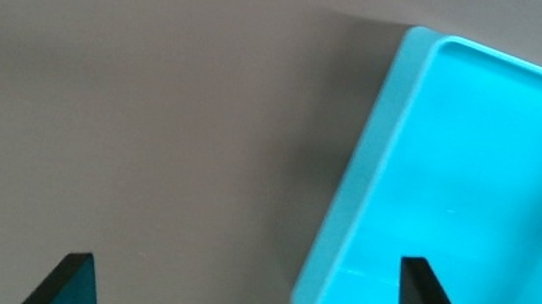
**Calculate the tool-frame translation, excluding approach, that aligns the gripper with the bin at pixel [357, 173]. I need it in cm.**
right by 7.3, down by 5.1

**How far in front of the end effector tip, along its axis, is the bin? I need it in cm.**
27.0

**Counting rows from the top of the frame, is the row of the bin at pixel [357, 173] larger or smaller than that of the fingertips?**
smaller

